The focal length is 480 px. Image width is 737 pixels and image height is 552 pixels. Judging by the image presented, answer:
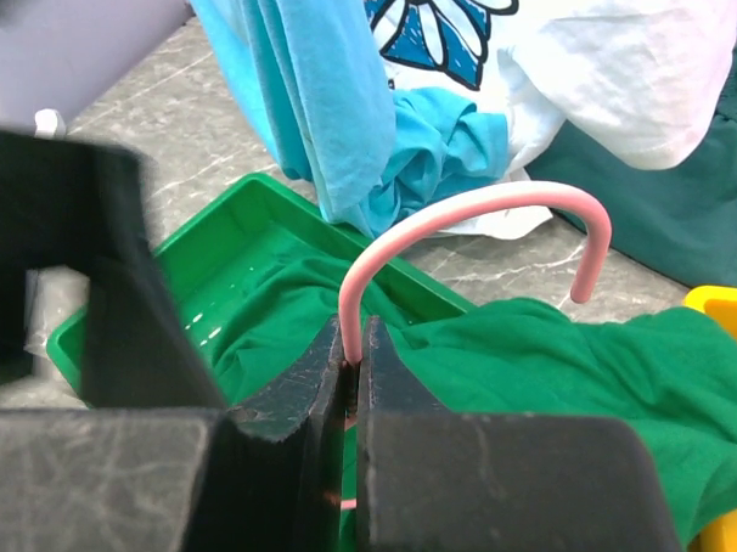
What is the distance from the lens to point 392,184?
436mm

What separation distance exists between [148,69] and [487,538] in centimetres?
86.4

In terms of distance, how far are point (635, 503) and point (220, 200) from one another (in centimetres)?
47.1

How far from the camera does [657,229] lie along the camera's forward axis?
1.314 feet

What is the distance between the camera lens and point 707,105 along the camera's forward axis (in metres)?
0.309

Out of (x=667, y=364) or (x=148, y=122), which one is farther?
(x=148, y=122)

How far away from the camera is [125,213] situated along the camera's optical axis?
0.172 metres

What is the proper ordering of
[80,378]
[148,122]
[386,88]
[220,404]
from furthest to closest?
[148,122] → [386,88] → [80,378] → [220,404]

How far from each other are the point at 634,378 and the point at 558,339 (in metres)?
0.052

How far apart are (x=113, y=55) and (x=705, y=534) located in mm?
940

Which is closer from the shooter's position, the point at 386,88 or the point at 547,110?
the point at 386,88

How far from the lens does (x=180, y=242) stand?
44.8 centimetres

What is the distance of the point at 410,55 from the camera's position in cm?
52.8

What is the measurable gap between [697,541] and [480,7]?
1.445ft

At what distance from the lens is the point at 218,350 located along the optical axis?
402 millimetres

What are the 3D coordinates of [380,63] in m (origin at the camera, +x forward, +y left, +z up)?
(0.275, -0.007, 0.124)

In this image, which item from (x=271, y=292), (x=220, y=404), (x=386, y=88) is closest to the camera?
(x=220, y=404)

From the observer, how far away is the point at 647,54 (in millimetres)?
289

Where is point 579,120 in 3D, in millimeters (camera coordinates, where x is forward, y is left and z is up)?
(352, -158, 116)

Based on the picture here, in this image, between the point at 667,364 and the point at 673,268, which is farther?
the point at 673,268

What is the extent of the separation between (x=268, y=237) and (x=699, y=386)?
0.394 meters

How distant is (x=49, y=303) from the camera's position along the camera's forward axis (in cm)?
50.6

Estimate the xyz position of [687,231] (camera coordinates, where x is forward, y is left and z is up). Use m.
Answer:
(0.393, -0.268, 0.037)
